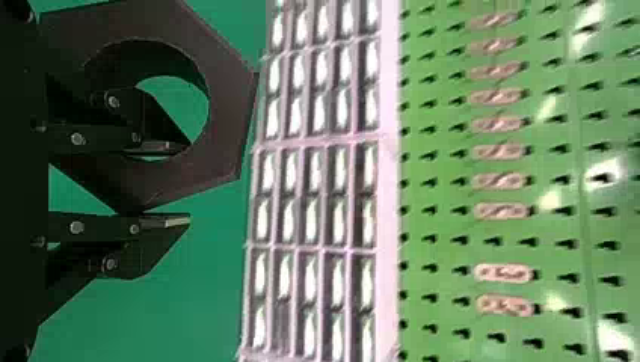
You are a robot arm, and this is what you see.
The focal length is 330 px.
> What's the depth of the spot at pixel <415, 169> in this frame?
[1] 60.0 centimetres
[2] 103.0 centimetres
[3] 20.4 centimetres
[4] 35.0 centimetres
1
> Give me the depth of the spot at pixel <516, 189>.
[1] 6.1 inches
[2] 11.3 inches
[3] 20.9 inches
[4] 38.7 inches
3
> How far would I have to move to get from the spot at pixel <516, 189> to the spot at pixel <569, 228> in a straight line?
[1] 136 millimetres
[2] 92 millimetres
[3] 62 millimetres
2
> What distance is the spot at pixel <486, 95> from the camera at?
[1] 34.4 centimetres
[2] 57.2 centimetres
2
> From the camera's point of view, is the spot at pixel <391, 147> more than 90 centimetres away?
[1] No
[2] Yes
1
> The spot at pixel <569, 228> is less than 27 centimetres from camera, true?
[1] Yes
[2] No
2
